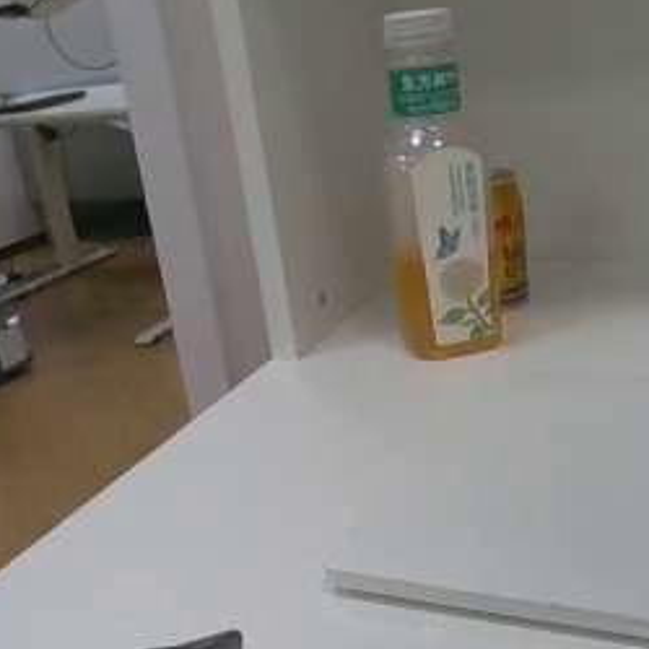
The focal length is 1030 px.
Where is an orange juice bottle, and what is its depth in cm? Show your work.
Pixel: (434, 175)
Edge pixels: (418, 10), (453, 356)
Apparent size = √((453 - 418)² + (356 - 10)²) = 348 px
Actual size ≈ 20.2 cm
Distance from the camera = focal length × actual size / apparent size = 1030 × 20.2 / 348 = 59.8 cm
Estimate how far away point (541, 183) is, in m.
0.81
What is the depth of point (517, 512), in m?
0.42
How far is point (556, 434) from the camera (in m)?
0.49
